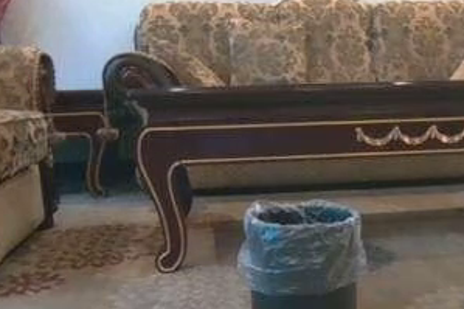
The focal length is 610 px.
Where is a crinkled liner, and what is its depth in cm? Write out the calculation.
Position in the image: (301, 247)
Edge pixels: (241, 247), (362, 247)
Size in the image = 362 - 241 = 121 px
True size ≈ 23.4 cm
Distance = focal length · true size / size in the image = 610 · 23.4 / 121 = 118.0 cm
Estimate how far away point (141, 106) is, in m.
1.600
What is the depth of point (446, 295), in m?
1.518
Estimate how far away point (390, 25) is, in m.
3.423
